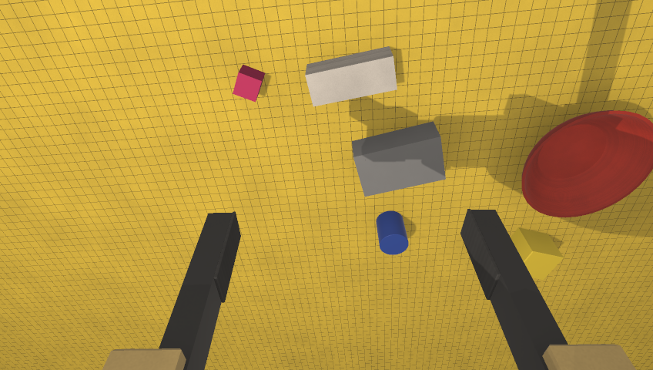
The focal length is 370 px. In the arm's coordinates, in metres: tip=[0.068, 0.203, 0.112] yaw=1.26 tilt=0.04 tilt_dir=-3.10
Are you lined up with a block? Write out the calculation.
Block: at (351, 76)
Going straight down, the gripper lands at: (341, 80)
Offset right in the picture ≈ 0.009 m
Offset up in the picture ≈ 0.003 m
Picture right, in the arm's axes = (cos(yaw), sin(yaw)) = (cos(1.26), sin(1.26)) = (0.306, 0.952)
Picture up, in the arm's axes = (-sin(yaw), cos(yaw)) = (-0.952, 0.306)
Move = offset right · picture right + offset up · picture up = 0.009 · (0.306, 0.952) + 0.003 · (-0.952, 0.306) = (0.000, 0.009) m
Goal = tip + move = (0.068, 0.203) + (0.000, 0.009) = (0.068, 0.212) m
Length of the move = √(0.000² + 0.009²) = 0.009 m
Lined up (within 0.02 m)? 0.009 < 0.02, so yes
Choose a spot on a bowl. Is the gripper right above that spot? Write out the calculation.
Bowl: at (588, 163)
Going straight down, the gripper lands at: (341, 80)
Offset right in the picture ≈ 0.260 m
Offset up in the picture ≈ -0.102 m
Picture right, in the arm's axes = (cos(yaw), sin(yaw)) = (cos(1.26), sin(1.26)) = (0.306, 0.952)
Picture up, in the arm's axes = (-sin(yaw), cos(yaw)) = (-0.952, 0.306)
Move = offset right · picture right + offset up · picture up = 0.260 · (0.306, 0.952) + (-0.102) · (-0.952, 0.306) = (0.177, 0.216) m
Goal = tip + move = (0.068, 0.203) + (0.177, 0.216) = (0.245, 0.419) m
Length of the move = √(0.177² + 0.216²) = 0.279 m
Lined up (within 0.02 m)? 0.279 ≥ 0.02, so no
